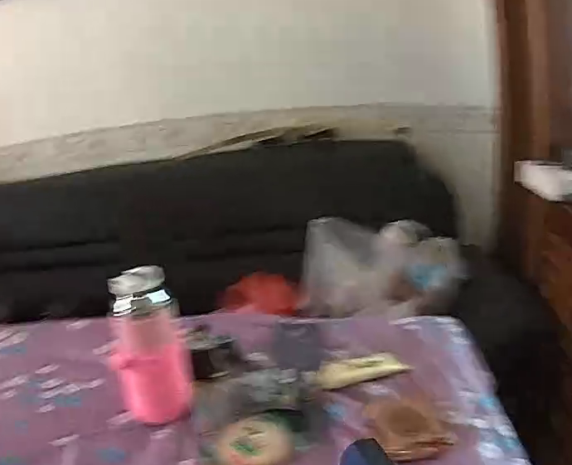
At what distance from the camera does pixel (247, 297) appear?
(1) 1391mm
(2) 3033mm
1
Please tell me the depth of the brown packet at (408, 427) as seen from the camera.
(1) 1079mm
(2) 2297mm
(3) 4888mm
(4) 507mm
4
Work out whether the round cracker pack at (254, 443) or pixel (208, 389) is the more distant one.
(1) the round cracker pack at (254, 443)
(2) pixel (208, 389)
2
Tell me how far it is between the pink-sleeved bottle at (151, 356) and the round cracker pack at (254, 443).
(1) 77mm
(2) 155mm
2
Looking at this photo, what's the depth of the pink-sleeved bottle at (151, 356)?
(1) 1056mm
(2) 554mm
2
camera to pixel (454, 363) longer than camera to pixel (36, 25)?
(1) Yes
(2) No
2
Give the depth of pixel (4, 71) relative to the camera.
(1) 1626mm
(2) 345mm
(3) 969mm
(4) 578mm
1
